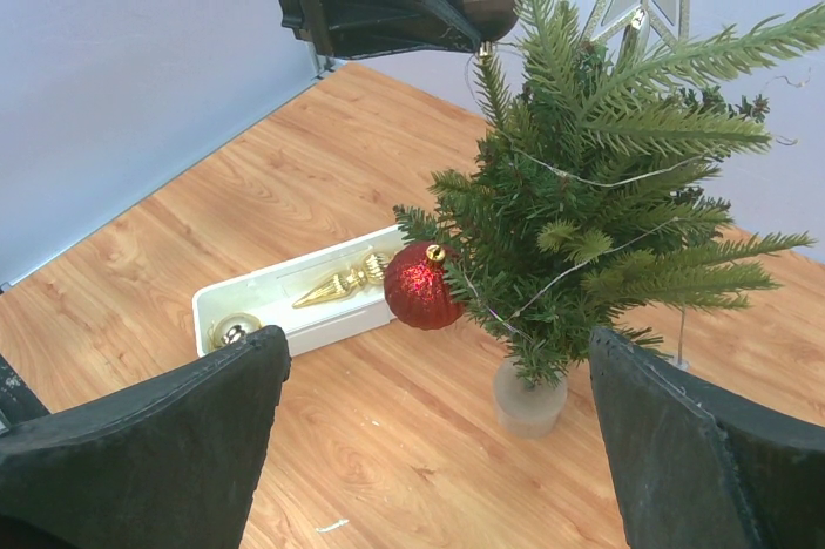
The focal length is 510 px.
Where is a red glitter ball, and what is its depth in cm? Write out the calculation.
Position in the image: (424, 305)
Endpoints: (414, 243), (428, 328)
Size in the image = √((428 - 414)² + (328 - 243)²) = 86 px
Actual size ≈ 5.5 cm
Depth = focal length · actual size / size in the image = 510 · 5.5 / 86 = 32.6 cm
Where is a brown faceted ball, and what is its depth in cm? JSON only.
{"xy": [495, 22], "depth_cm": 26.8}
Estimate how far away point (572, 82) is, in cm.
21.2
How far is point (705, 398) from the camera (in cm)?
9.0
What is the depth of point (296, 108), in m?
0.88
